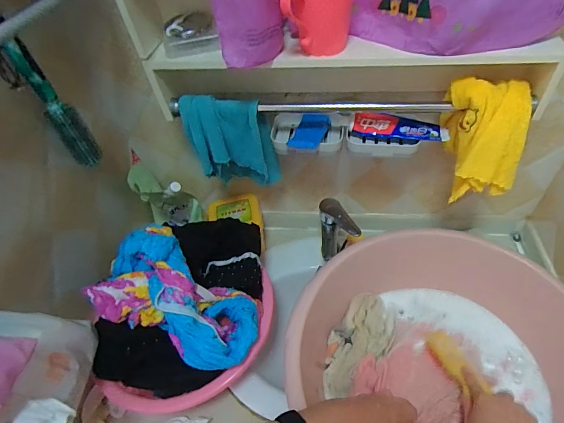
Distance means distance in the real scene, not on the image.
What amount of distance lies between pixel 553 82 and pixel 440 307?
413 mm

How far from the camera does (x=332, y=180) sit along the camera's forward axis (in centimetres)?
80.5

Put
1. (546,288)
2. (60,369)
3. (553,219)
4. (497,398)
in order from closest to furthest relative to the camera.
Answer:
(497,398) → (60,369) → (546,288) → (553,219)

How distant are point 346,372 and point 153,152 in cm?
58.8

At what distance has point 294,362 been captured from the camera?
48.5cm

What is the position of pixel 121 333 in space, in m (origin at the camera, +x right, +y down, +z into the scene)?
(-0.253, 0.197, 0.568)

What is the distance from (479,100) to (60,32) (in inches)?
24.15

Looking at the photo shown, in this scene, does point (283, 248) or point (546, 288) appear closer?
point (546, 288)

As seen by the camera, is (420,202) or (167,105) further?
(420,202)

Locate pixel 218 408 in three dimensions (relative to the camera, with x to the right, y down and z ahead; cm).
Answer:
(-11.4, 36.3, 62.4)

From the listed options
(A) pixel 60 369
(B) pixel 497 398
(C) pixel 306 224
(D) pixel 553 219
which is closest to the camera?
(B) pixel 497 398

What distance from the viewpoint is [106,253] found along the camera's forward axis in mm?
730

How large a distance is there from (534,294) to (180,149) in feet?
2.460

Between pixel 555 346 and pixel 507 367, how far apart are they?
0.277 feet

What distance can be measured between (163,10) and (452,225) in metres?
0.725

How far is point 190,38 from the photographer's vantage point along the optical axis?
0.563 m

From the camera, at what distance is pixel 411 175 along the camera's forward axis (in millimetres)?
744

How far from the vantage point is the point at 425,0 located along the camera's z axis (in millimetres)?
451

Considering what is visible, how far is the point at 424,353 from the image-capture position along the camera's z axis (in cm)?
56.1

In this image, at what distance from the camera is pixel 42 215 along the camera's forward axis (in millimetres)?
604

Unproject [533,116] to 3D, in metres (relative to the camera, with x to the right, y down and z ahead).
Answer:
(0.383, -0.142, 0.517)

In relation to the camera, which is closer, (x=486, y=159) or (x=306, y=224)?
(x=486, y=159)

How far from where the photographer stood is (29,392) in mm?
422
